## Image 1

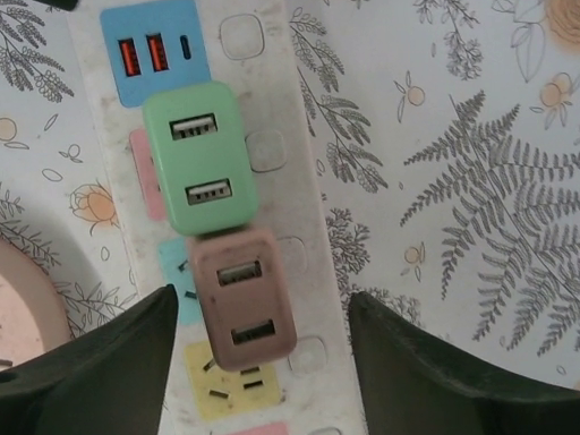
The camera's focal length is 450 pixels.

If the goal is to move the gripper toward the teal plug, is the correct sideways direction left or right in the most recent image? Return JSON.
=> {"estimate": "left"}
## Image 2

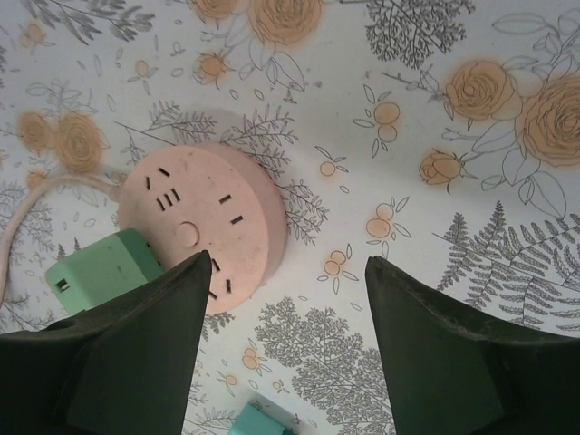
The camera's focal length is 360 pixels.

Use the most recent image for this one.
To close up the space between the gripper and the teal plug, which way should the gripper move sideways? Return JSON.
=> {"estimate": "left"}
